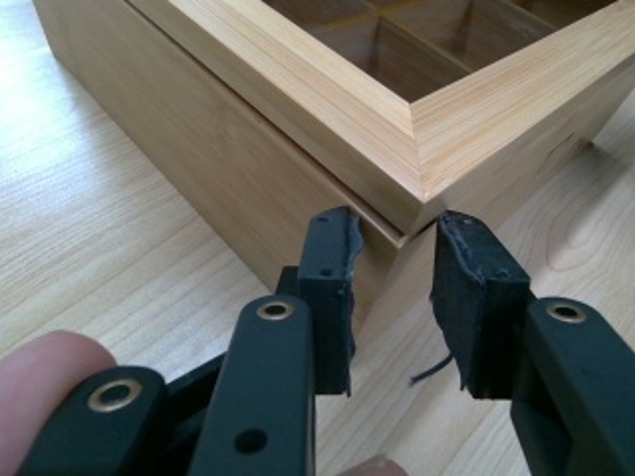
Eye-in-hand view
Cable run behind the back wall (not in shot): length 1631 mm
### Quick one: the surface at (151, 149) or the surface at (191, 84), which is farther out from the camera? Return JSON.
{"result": "surface at (151, 149)"}

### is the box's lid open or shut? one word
Shut

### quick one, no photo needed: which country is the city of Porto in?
It's in Portugal

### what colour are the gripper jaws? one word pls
Black

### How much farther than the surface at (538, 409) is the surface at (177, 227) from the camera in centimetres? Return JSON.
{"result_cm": 11.9}

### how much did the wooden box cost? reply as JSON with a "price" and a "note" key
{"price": null, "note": "can't tell the price from a photo"}

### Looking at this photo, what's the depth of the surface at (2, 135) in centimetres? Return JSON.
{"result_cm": 20.5}

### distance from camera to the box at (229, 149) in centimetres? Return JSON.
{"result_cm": 14.0}

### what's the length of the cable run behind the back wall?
1631 mm

